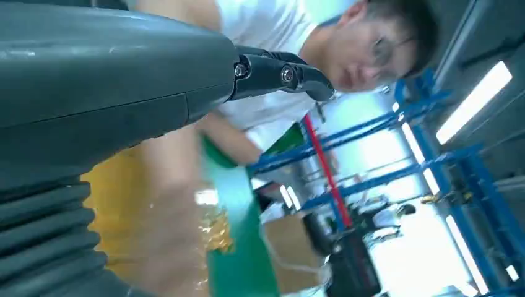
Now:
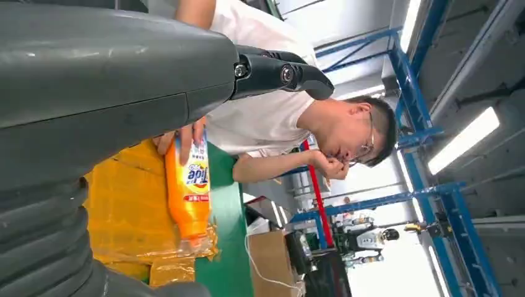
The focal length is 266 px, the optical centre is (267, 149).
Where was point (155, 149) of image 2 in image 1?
hidden
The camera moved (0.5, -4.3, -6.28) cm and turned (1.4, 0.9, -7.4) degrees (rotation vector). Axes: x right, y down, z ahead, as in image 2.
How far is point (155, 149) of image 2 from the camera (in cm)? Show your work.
Match in image 1: hidden, so can't triangulate
Estimated depth ≈ 52.4 cm
